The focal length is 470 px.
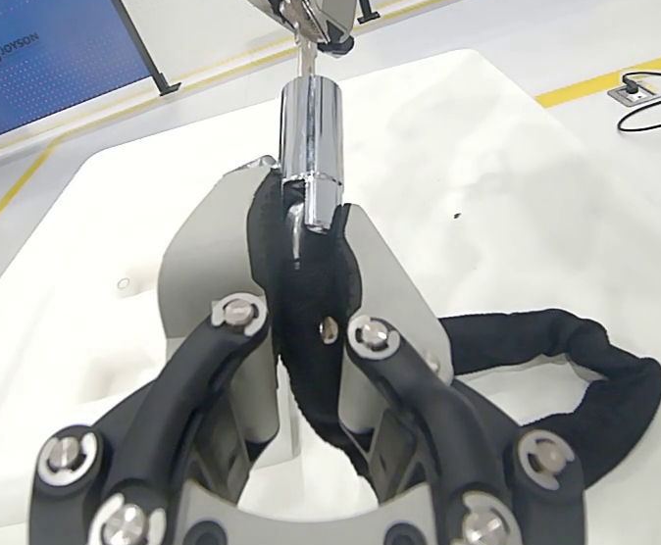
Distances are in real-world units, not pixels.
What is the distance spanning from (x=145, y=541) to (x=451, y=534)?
39mm

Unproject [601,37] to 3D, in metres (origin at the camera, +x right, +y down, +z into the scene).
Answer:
(1.055, -0.903, 1.731)

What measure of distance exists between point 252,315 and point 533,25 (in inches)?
93.97

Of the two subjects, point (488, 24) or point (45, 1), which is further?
point (45, 1)

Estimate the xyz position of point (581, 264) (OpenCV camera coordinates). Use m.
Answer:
(0.163, -0.005, 0.310)

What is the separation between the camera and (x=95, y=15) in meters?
2.682

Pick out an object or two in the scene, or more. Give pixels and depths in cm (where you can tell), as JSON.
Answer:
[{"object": "chrome lock cylinder", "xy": [310, 124], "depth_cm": 12.7}, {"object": "black fabric-covered cable", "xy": [623, 406]}]

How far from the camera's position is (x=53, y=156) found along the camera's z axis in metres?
2.830

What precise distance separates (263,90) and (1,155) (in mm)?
2172

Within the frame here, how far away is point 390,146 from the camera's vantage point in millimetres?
482

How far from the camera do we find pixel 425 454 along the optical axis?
76 millimetres

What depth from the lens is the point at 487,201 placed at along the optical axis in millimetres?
380

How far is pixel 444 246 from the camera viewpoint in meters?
0.354

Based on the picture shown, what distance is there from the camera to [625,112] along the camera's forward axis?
53.72 inches

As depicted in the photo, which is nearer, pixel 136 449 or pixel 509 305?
pixel 136 449

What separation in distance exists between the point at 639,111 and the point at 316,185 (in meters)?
1.580

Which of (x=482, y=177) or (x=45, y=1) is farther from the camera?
(x=45, y=1)

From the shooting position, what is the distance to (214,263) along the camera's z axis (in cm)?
10.3
